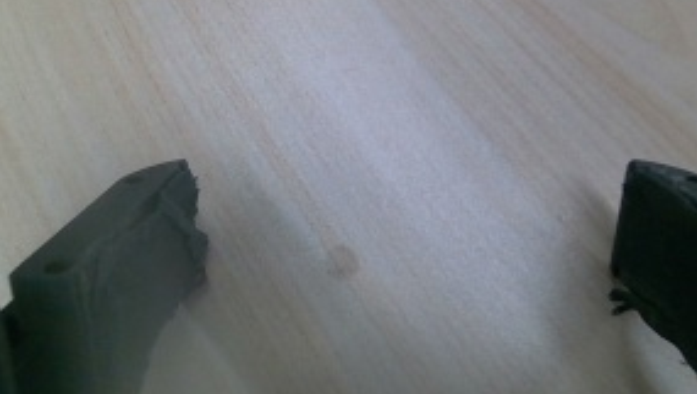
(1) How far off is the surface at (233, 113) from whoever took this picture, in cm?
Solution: 11.3 cm
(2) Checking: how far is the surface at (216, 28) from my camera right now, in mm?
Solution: 118 mm
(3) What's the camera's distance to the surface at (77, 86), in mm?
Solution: 116 mm
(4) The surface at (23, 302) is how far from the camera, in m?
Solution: 0.062 m
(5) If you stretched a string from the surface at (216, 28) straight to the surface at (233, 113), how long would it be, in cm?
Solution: 2.2 cm
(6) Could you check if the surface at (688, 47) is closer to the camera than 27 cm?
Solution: yes
